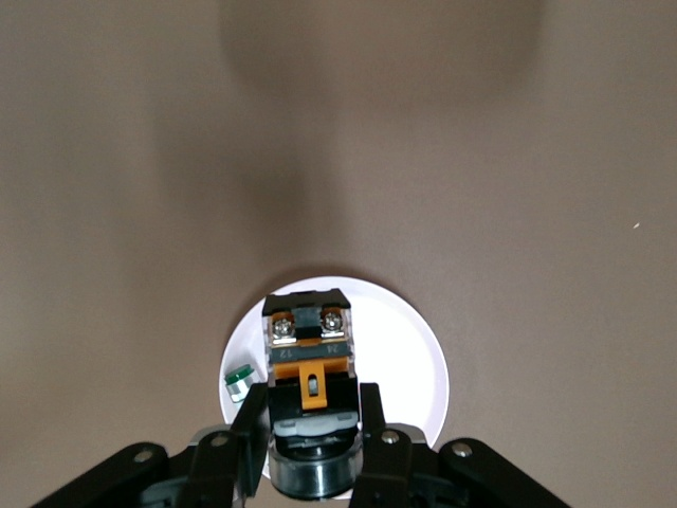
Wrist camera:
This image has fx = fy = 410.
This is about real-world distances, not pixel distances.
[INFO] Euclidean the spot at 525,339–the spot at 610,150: 6.6 inches
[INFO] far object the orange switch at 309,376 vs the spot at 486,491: The orange switch at 309,376
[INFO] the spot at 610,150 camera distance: 12.8 inches
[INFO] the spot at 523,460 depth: 13.6 inches
